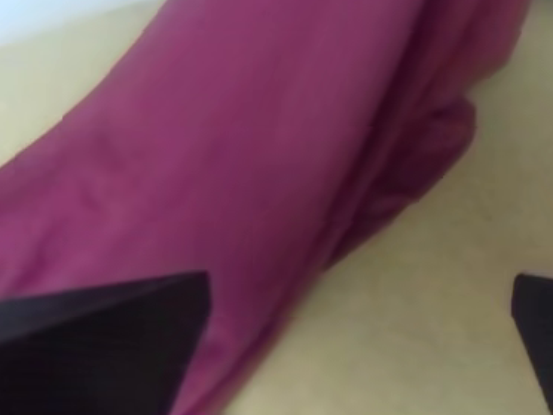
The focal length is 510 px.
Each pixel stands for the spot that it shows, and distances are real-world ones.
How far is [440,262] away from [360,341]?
6.1 centimetres

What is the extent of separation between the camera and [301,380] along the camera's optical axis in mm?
199

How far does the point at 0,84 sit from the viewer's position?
0.35 m

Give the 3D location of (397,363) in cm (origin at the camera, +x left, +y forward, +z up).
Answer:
(-4.8, 20.3, -6.6)

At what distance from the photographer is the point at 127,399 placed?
0.260 ft

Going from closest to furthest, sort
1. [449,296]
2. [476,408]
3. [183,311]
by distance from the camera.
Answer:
[183,311]
[476,408]
[449,296]

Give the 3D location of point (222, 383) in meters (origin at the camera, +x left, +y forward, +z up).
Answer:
(0.023, 0.196, -0.070)

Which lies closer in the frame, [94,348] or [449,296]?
[94,348]

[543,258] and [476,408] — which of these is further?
[543,258]

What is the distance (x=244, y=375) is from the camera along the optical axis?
200 mm

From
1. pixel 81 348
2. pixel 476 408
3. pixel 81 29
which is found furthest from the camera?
pixel 81 29

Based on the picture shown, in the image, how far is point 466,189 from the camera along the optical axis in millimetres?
274

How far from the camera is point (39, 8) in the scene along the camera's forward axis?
0.50 metres

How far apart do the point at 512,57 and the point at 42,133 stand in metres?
0.37

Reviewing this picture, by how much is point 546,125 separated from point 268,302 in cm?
23.3

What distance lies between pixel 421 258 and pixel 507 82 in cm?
19.8

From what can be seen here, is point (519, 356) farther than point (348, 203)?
No

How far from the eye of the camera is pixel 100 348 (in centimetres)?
7.1

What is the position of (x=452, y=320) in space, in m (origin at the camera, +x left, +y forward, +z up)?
(-0.077, 0.216, -0.052)

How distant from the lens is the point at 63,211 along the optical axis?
0.799ft

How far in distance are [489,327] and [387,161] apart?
0.354 ft

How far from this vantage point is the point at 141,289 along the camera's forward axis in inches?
3.41

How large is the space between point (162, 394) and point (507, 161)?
265mm
